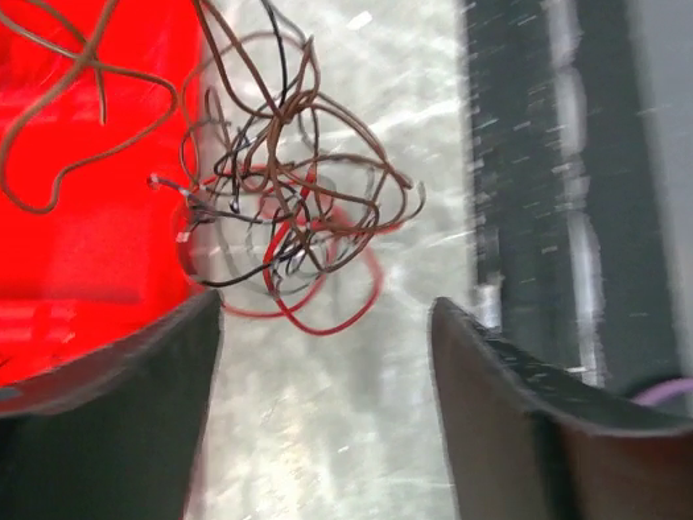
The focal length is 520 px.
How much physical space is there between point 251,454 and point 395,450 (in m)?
0.087

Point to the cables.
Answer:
[281,203]

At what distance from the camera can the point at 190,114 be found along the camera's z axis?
330 mm

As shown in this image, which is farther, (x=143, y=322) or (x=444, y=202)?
(x=444, y=202)

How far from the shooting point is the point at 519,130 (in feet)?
1.122

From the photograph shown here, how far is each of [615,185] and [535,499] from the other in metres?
0.307

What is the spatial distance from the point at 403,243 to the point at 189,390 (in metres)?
0.230

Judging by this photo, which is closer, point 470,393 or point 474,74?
point 470,393

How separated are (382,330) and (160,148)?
17.6 cm

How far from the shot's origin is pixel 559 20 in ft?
1.160

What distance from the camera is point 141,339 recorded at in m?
0.106

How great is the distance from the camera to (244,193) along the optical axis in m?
0.351

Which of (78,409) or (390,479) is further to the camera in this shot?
(390,479)

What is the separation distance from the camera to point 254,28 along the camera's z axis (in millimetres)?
377

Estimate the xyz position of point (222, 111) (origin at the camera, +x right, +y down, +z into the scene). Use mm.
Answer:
(-89, -106, 365)

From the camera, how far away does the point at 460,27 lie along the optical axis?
36.2 centimetres

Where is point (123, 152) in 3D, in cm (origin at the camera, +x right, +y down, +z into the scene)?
(-14.0, -6.8, 32.1)

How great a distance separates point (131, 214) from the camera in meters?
0.352
